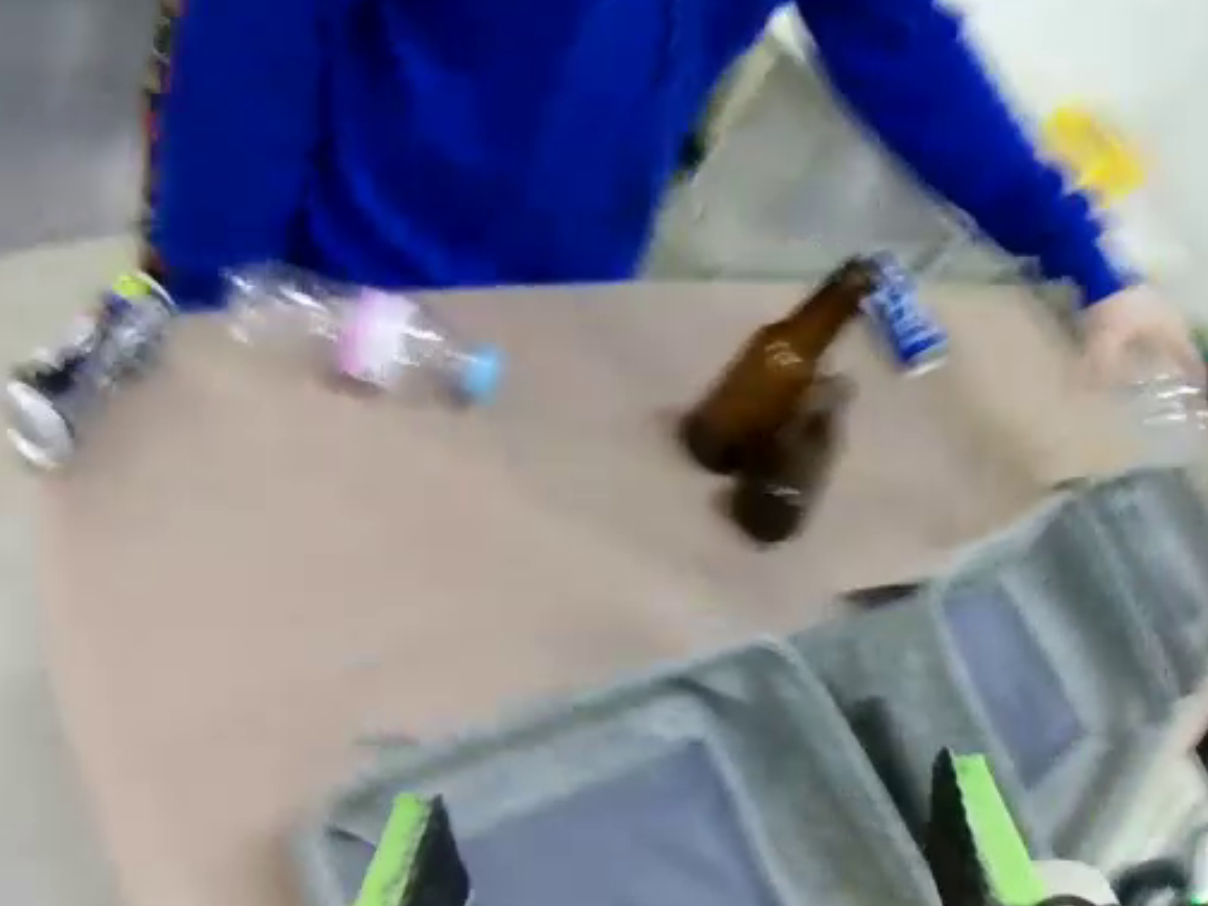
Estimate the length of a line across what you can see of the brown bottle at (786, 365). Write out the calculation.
True size ~ 4.7 cm
Endpoints: (754, 338), (809, 384)
Size in the image = sqrt((809 - 754)**2 + (384 - 338)**2) = 72 px
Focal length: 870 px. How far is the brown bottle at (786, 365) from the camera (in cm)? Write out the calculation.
Distance = focal length * true size / size in the image = 870 * 4.7 / 72 = 56.8 cm
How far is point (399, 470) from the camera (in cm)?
49.9
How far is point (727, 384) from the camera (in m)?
0.58
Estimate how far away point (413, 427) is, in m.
0.52
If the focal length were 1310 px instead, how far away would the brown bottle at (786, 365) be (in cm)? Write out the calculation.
Distance = focal length * true size / size in the image = 1310 * 4.7 / 72 = 85.5 cm
